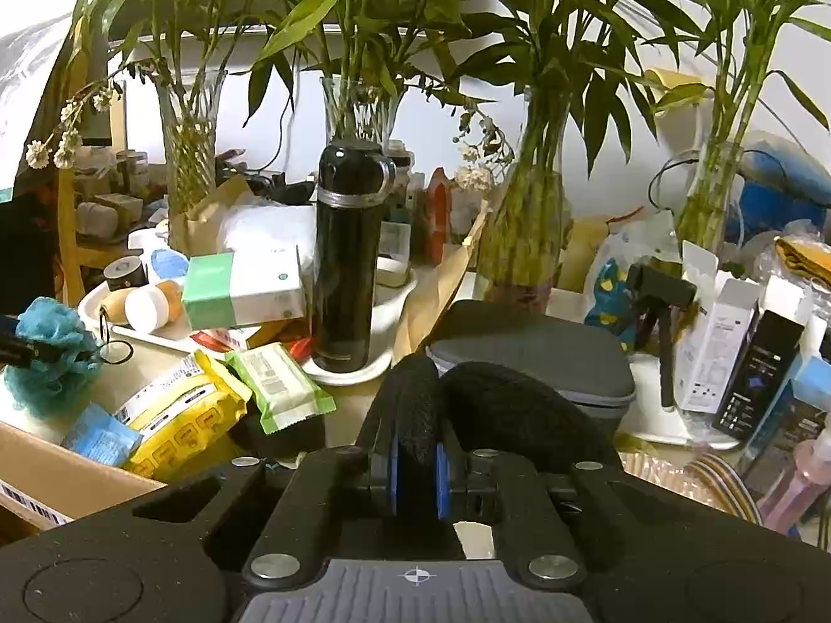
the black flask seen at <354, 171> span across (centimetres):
6
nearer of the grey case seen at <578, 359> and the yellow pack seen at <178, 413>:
yellow pack
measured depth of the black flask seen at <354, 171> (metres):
0.40
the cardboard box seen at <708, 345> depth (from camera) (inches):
18
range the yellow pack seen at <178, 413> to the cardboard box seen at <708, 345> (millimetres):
526
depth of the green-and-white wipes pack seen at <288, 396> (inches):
15
